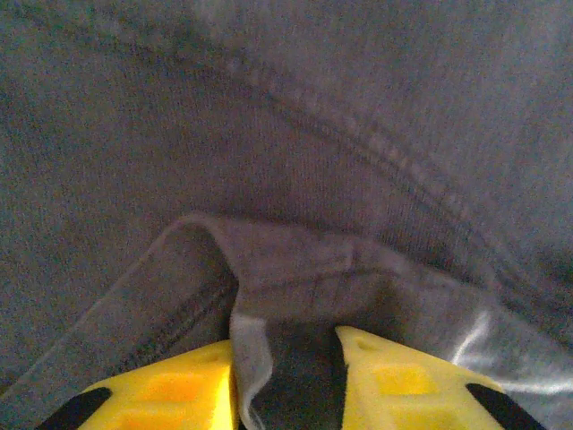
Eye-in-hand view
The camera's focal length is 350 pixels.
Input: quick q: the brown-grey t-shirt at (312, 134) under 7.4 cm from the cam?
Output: no
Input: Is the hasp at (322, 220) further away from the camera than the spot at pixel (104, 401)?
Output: not found
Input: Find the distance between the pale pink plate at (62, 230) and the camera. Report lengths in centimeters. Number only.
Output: no pale pink plate visible
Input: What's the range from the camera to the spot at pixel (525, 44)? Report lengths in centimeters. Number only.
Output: 9.9
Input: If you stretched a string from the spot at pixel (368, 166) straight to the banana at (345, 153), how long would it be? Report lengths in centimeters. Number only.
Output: not in this picture
